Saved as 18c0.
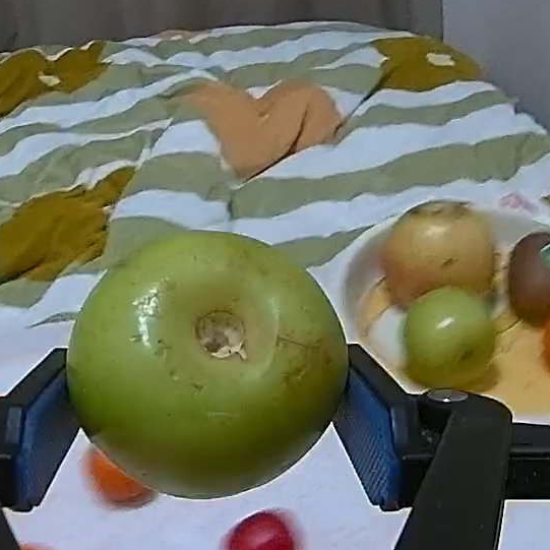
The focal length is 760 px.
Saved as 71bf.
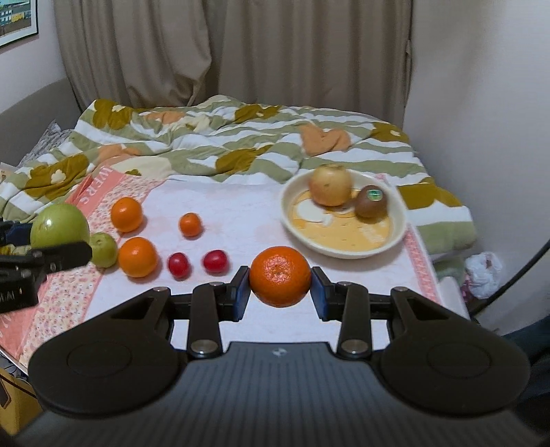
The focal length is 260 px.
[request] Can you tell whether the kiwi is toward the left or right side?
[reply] Right.
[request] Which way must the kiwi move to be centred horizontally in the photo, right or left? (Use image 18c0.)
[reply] Left.
